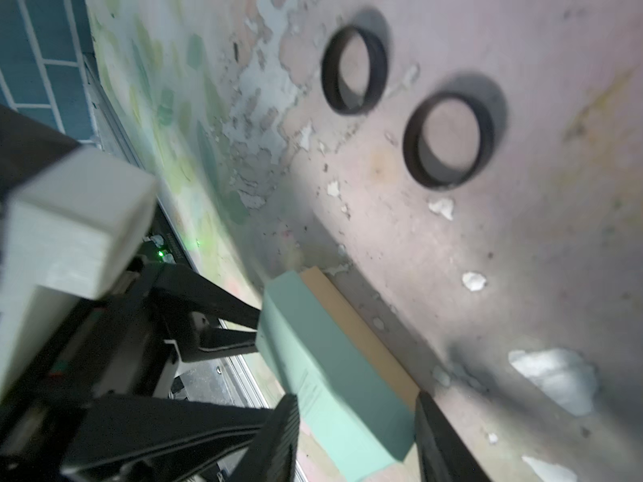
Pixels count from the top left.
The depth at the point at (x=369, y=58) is 83 millimetres.
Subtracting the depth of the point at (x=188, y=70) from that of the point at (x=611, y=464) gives -126 millimetres.
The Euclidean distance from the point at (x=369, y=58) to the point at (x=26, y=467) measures 166 millimetres.
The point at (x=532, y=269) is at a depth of 66 millimetres.
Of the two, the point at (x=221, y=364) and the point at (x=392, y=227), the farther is the point at (x=221, y=364).
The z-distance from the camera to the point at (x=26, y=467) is 98 millimetres.
